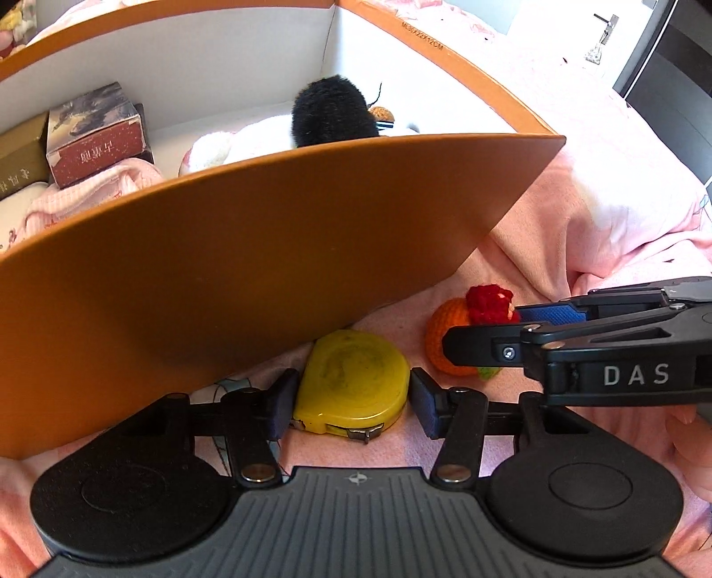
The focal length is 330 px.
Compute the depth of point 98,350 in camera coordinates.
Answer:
7.0 cm
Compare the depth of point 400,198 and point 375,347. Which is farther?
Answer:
Point 375,347
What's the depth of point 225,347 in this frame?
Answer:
11.5 cm
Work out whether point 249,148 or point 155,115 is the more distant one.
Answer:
Point 155,115
